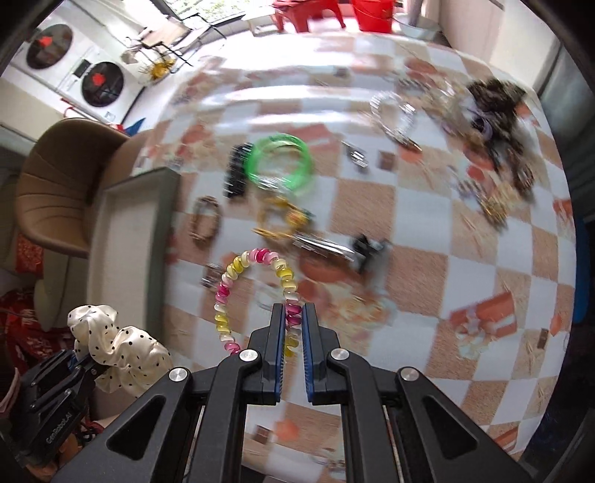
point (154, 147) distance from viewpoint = 338 millimetres
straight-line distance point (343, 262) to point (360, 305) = 45 millimetres
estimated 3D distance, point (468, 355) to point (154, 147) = 562 millimetres
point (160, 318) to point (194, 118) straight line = 326 millimetres
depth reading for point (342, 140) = 239 millimetres
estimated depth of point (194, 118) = 319 millimetres
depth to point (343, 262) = 218 millimetres
